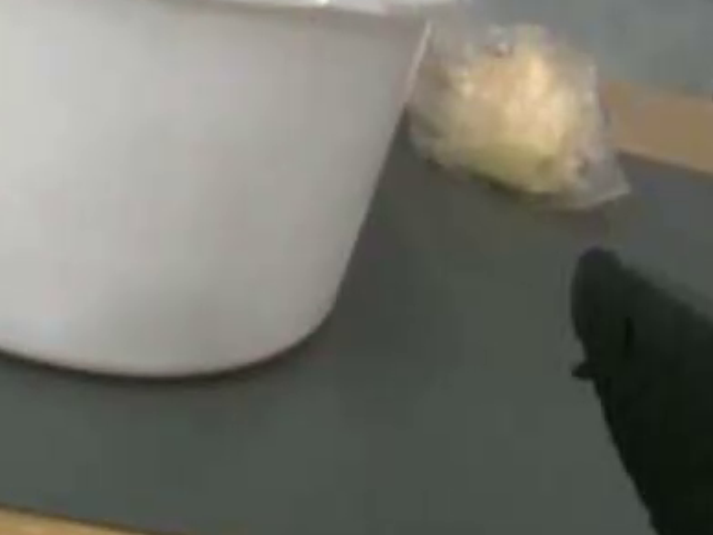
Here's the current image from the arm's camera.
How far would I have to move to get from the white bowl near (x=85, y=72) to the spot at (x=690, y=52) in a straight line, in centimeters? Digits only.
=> 354.6
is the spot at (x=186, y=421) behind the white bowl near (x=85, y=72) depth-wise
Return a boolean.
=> True
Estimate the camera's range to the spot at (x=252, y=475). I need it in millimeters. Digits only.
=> 238
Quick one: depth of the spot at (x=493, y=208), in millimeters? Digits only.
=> 479
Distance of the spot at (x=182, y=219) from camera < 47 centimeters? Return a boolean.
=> True
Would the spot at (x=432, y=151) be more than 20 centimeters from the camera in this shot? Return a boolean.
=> True
